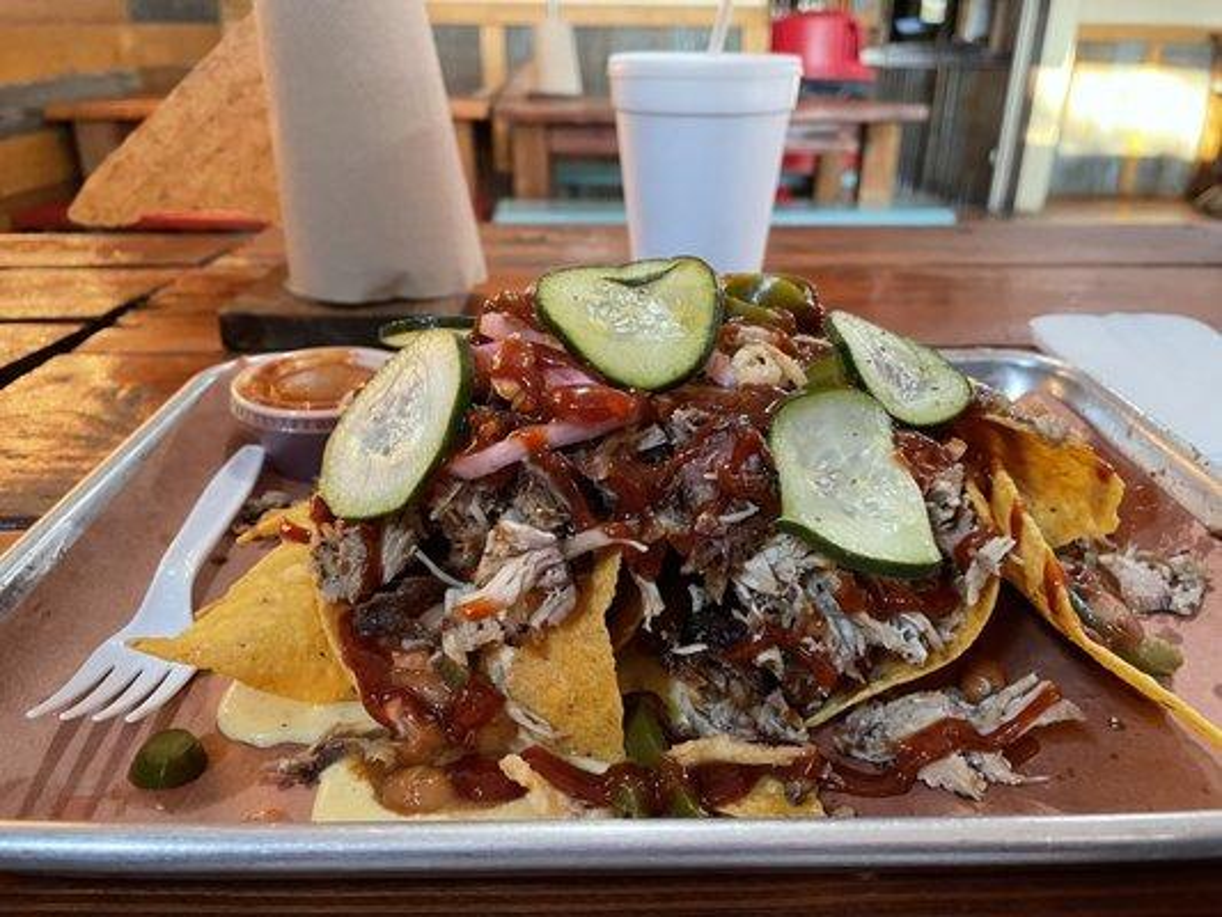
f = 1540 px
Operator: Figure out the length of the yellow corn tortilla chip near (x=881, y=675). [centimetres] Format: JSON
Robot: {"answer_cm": 10.1}
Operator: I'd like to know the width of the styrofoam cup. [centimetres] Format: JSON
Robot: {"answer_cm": 8.4}
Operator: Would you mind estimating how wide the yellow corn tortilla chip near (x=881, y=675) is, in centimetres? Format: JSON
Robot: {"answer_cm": 6.7}
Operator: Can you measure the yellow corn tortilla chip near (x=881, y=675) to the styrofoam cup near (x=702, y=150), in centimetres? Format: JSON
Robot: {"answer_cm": 29.1}
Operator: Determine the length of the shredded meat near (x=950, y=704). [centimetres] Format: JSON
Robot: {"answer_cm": 6.5}
